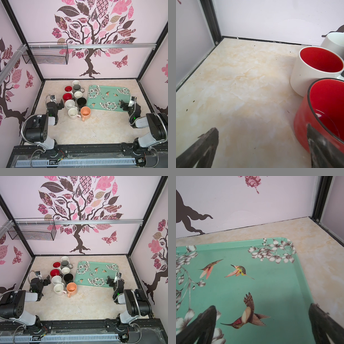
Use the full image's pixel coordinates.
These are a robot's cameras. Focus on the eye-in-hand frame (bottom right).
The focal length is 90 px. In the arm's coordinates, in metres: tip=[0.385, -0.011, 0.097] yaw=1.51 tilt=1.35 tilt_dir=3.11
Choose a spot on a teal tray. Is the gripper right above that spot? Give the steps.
Teal tray: pixel (277, 286)
Spot straight below the gripper: (269, 335)
Gap right in the image ~ 0.020 m
Gap up in the image ~ 0.078 m
Image right, in the arm's axes = (cos(yaw), sin(yaw)) = (cos(1.51), sin(1.51)) = (0.061, 0.998)
Image up, in the arm's axes = (-sin(yaw), cos(yaw)) = (-0.998, 0.061)
Move = gap right * image right + gap up * image up = 0.020 * (0.061, 0.998) + 0.078 * (-0.998, 0.061) = (-0.077, 0.025) m
Goal = tip + move = (0.385, -0.011) + (-0.077, 0.025) = (0.308, 0.014) m
Distance to move = sqrt((-0.077)**2 + 0.025**2) = 0.081 m
Lined up (within 0.02 m)? 0.081 >= 0.02, so no
